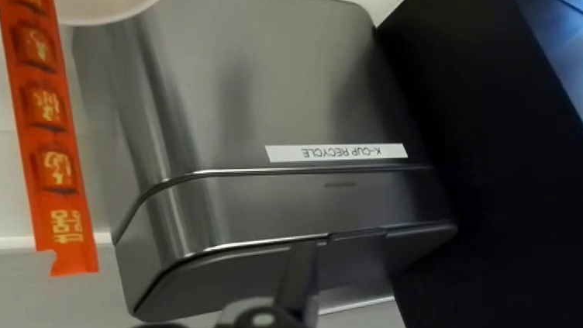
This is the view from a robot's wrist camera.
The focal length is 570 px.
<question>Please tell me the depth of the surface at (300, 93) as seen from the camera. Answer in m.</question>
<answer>About 0.406 metres.</answer>
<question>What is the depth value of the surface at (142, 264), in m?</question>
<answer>About 0.341 metres.</answer>
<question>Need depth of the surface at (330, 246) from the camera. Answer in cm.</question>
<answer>About 35.8 centimetres.</answer>
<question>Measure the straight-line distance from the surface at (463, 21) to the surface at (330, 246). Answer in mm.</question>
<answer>About 229 millimetres.</answer>
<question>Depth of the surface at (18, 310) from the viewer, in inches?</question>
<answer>About 18.1 inches.</answer>
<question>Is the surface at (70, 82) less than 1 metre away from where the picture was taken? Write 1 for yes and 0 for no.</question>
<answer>1</answer>
